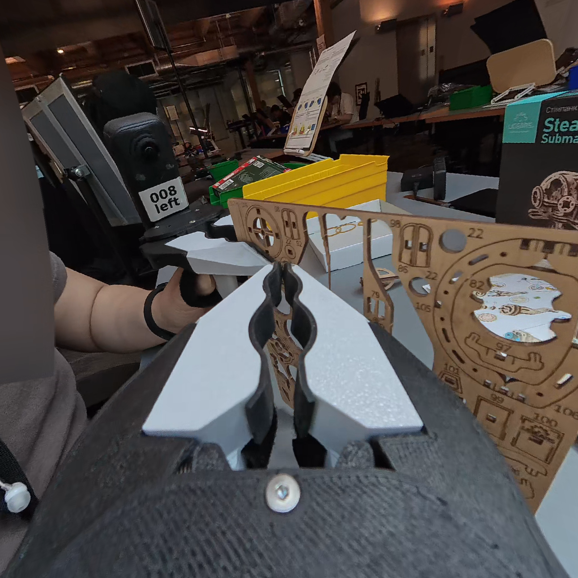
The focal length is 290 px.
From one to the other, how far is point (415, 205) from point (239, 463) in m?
0.585

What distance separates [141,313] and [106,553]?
1.140 ft

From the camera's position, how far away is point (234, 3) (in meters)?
4.107

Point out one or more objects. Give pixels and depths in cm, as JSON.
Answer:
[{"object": "white sticker", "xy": [165, 199], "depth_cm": 25.8}, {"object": "black-and-teal kit box", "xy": [572, 183], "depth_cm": 29.9}, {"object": "wooden sheet", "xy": [527, 386], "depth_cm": 9.5}]

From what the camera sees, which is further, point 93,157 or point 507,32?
point 507,32

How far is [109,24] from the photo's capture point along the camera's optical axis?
392.7 cm

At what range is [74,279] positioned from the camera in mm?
409

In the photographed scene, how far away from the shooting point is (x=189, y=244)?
0.667ft

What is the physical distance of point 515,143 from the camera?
337 millimetres

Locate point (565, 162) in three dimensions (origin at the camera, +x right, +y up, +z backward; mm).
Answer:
(280, 128, -297)

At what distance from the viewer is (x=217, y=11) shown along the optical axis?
4084 mm

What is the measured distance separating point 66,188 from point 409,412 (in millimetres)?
1054

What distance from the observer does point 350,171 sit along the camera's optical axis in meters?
0.585

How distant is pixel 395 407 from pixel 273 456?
0.637ft

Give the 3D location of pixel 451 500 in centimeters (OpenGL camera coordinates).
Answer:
(2.8, -3.6, -4.9)

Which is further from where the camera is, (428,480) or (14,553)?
(14,553)

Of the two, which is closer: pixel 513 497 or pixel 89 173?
pixel 513 497

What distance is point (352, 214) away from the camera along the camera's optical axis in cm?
12.4
